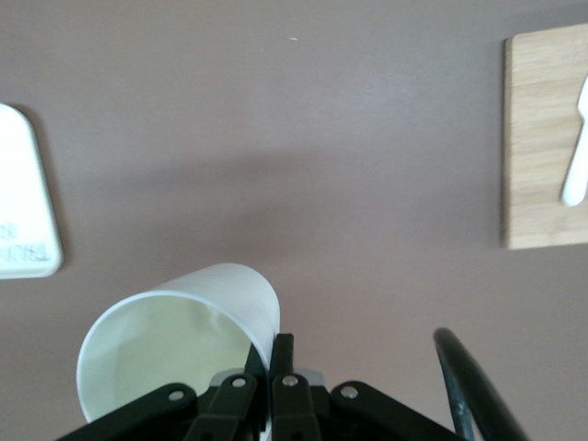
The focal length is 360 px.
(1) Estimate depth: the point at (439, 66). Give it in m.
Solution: 0.396
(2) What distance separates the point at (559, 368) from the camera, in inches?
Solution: 18.5
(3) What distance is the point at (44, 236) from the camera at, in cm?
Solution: 46.9
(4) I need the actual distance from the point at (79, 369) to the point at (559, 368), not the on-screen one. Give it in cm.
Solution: 56.8
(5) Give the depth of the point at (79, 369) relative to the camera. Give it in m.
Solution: 0.135
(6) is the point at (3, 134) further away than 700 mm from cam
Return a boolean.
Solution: False
